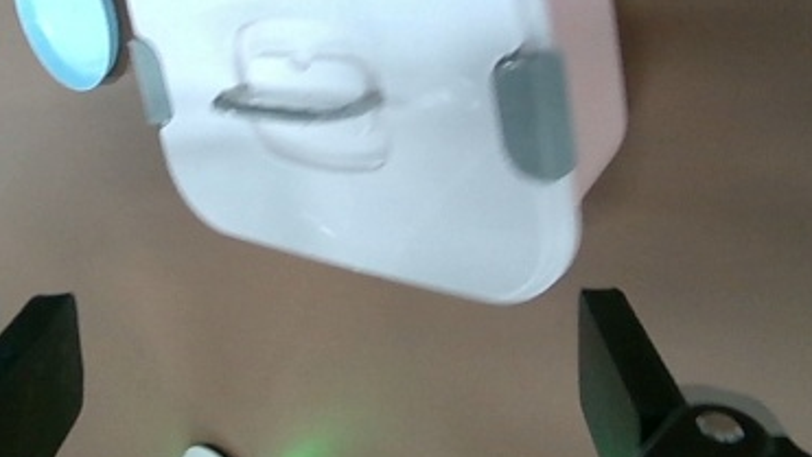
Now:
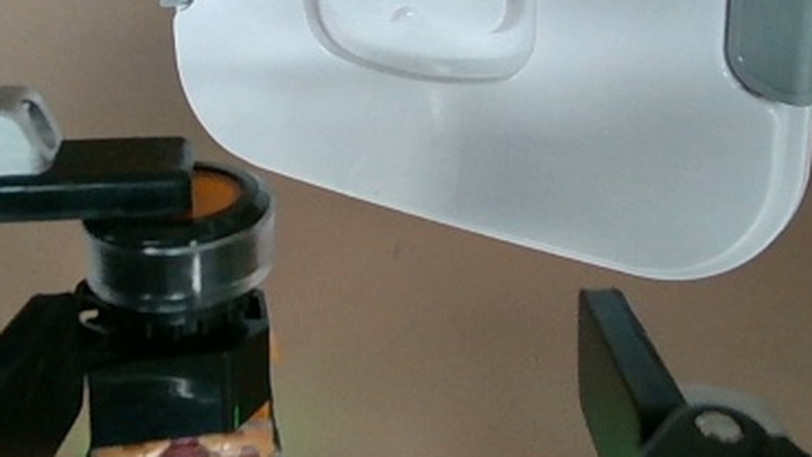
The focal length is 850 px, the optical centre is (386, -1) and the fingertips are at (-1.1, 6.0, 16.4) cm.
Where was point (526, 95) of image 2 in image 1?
[392, 179]
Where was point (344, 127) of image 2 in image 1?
[283, 205]
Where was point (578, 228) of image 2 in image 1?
[442, 270]
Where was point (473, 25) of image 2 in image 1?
[352, 132]
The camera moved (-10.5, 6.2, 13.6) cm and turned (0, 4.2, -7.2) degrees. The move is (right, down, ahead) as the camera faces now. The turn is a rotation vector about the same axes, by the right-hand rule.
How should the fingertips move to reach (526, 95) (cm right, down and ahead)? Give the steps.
Same point in image 1: (392, 179)
Lens distortion: small
With the camera's turn undone = (392, 179) rotated by (0, -4.2, 7.2) degrees = (307, 175)
Shift in x = 307 - 526 = -219 px
Pixels from centre = 307 - 386 = -79 px
Depth = (focal length × move right - pixels from centre × move ahead) / shift = (850 × (-10.5) - (-79) × 13.6) / (-219) = (-8925 - (-1074.4)) / (-219) = -7850.6 / (-219) = 35.8 cm
Right of the camera = (x - centre x) × depth / focal length = (526 - 386) × 35.8 / 850 = 5.9 cm
Down from the camera = (y - centre y) × depth / focal length = (95 - (-1)) × 35.8 / 850 = 4.0 cm
Offset = (right, down, depth) - fingertips = (5.9, 4.0, 35.8) - (-1.1, 6.0, 16.4) = (7.0, -2.0, 19.4) cm
If I closed now, would that point be between the fingertips? no
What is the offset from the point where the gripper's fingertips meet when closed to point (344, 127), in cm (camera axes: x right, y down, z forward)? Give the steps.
Same point in image 1: (283, 205)
Lens distortion: small
With the camera's turn undone = (283, 205) rotated by (0, -4.2, 7.2) degrees = (194, 189)
Shift in x = 194 - 344 = -150 px
Pixels from centre = 194 - 386 = -192 px
Depth = (focal length × move right - pixels from centre × move ahead) / shift = (850 × (-10.5) - (-192) × 13.6) / (-150) = (-8925 - (-2611.2)) / (-150) = -6313.8 / (-150) = 42.1 cm
Right of the camera = (x - centre x) × depth / focal length = (344 - 386) × 42.1 / 850 = -2.1 cm
Down from the camera = (y - centre y) × depth / focal length = (127 - (-1)) × 42.1 / 850 = 6.3 cm
Offset = (right, down, depth) - fingertips = (-2.1, 6.3, 42.1) - (-1.1, 6.0, 16.4) = (-1.0, 0.3, 25.7) cm
If I closed now, would that point be between the fingertips? no
